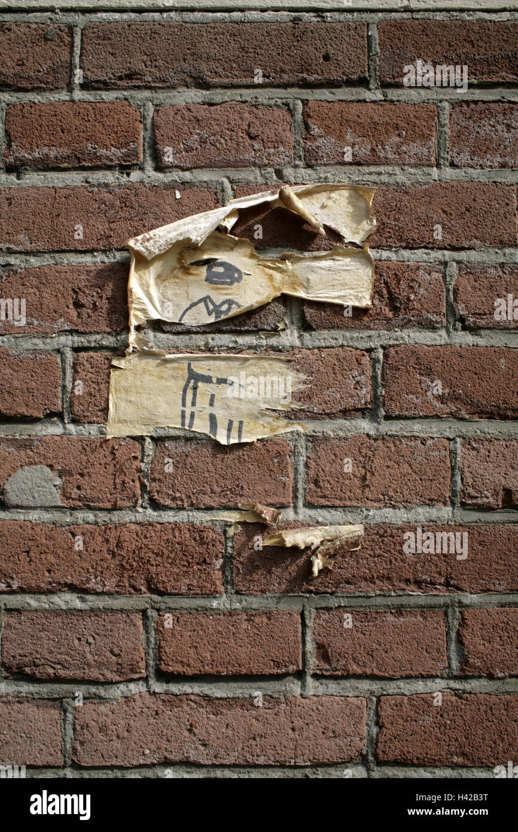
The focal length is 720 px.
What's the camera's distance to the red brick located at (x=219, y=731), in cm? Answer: 51.6 cm
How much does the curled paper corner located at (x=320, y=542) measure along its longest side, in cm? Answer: 7.1 cm
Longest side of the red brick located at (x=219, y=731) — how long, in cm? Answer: 20.7 cm
